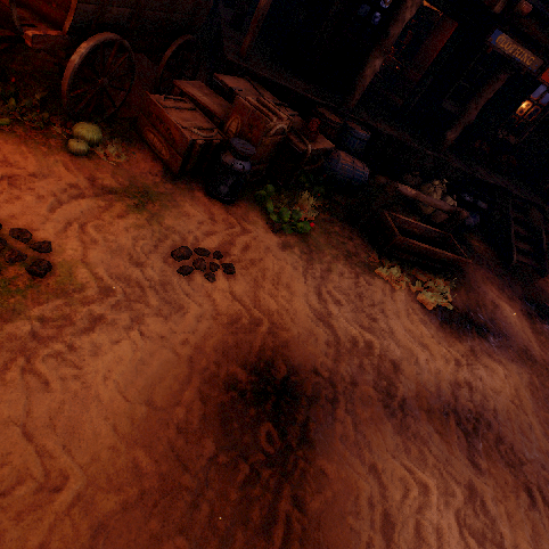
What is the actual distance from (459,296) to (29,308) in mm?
5902

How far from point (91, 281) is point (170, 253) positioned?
0.88 meters

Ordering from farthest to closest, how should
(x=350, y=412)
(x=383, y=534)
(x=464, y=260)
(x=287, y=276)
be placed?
(x=464, y=260) → (x=287, y=276) → (x=350, y=412) → (x=383, y=534)

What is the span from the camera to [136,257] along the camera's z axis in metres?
3.41

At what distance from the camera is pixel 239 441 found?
2.77m

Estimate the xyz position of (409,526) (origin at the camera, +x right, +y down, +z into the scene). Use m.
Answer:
(1.01, 1.89, 2.95)

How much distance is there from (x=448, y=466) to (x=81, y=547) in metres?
3.06

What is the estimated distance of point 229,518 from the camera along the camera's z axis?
2.40m

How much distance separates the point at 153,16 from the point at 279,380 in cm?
473

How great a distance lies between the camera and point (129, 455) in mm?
2350

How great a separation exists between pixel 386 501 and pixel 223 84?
5.59 m

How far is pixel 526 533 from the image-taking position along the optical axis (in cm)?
344

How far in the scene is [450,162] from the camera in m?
8.01

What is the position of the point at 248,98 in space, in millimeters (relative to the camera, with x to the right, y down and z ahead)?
(-346, -2327, 4630)

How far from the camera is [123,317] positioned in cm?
294

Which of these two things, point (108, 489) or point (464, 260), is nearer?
point (108, 489)

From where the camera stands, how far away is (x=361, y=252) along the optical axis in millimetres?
5543

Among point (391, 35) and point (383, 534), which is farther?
point (391, 35)

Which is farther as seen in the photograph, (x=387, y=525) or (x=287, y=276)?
(x=287, y=276)

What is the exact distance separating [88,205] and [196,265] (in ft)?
4.09

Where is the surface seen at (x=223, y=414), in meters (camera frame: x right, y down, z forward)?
(-0.39, 1.05, 2.84)

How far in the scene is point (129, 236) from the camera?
3550 millimetres

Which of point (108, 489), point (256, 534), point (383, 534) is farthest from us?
point (383, 534)
